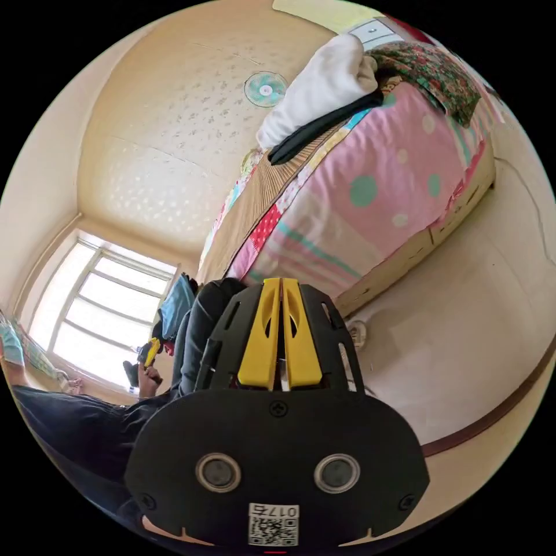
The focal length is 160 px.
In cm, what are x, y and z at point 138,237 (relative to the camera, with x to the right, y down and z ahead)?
(-252.7, -84.3, 225.4)

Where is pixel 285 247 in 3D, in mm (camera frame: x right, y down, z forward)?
(23, -94, 415)

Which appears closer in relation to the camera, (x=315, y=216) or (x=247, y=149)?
(x=315, y=216)

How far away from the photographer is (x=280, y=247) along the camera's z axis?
0.418 metres

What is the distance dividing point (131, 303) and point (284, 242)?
2743 mm

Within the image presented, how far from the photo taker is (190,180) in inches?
70.87

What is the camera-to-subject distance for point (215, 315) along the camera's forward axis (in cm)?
40.5

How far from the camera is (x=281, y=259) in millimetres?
440

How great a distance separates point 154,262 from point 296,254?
2.913 m

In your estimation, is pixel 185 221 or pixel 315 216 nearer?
pixel 315 216

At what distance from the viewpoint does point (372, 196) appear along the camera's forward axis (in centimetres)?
30.1

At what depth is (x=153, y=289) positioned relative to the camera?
227.8cm

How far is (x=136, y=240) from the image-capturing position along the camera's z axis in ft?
7.321

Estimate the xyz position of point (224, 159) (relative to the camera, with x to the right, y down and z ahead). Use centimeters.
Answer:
(-66.7, -158.5, 166.4)

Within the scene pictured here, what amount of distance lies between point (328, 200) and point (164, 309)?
127.9 cm

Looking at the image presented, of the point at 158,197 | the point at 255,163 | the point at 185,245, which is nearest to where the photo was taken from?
the point at 255,163

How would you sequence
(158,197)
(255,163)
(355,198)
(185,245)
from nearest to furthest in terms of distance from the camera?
(355,198) < (255,163) < (158,197) < (185,245)

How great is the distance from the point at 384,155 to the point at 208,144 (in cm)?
220.6

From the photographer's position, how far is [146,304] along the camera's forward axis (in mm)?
2061

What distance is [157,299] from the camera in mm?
2223

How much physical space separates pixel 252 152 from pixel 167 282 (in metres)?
2.447

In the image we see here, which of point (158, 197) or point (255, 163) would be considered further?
point (158, 197)

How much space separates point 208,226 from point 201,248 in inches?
19.32
